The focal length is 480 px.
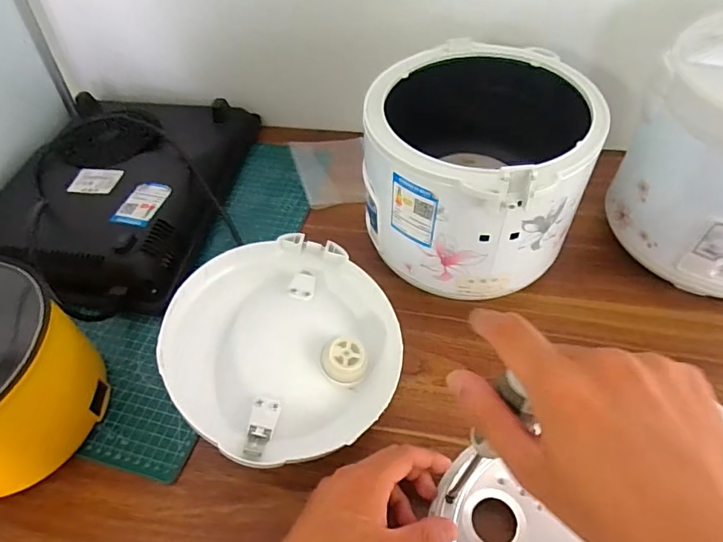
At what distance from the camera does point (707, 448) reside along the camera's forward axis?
18.1 centimetres

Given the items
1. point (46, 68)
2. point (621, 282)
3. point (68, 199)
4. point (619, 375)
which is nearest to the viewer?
point (619, 375)

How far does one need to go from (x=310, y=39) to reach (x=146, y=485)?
59.7 centimetres

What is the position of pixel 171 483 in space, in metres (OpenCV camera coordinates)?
(-0.161, 0.180, 0.405)

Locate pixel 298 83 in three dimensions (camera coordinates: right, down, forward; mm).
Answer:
(-93, -278, 707)

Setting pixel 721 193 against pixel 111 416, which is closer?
pixel 721 193

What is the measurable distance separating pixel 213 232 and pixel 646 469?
50.3cm

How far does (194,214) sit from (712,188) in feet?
1.71

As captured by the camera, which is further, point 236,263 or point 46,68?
point 46,68

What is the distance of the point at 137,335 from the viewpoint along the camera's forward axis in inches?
19.81

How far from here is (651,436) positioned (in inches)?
7.13

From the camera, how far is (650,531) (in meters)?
0.18

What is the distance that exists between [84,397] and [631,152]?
1.843 ft

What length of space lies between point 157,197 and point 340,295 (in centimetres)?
24.5

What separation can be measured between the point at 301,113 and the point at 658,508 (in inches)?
26.22

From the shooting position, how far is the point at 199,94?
74.5 centimetres

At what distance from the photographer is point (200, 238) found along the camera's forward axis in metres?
0.56

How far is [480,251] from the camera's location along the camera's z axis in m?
0.41

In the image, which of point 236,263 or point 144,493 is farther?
point 236,263

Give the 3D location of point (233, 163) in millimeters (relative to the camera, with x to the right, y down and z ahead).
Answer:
(-171, -144, 636)

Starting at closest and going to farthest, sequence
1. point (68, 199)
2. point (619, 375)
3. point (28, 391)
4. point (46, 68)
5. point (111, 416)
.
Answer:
point (619, 375), point (28, 391), point (111, 416), point (68, 199), point (46, 68)

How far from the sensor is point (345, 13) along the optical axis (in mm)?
676

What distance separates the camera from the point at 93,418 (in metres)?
0.42
